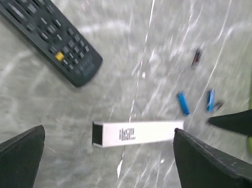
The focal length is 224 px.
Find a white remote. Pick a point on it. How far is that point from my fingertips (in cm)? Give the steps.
Where the fingertips would meet: at (108, 132), depth ≈ 14.9 cm
White remote: at (138, 133), depth ≈ 29.5 cm
Ahead = object depth - fingertip depth = 29.5 - 14.9 = 14.6 cm
Right of the fingertips ≈ 3.4 cm
Down from the fingertips ≈ 1.8 cm
Straight-line distance = sqrt(ahead^2 + right^2 + down^2) = sqrt(14.6^2 + 3.4^2 + 1.8^2) = 15.1 cm
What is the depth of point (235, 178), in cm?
7.2
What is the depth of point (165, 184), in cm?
36.8
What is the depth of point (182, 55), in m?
0.39
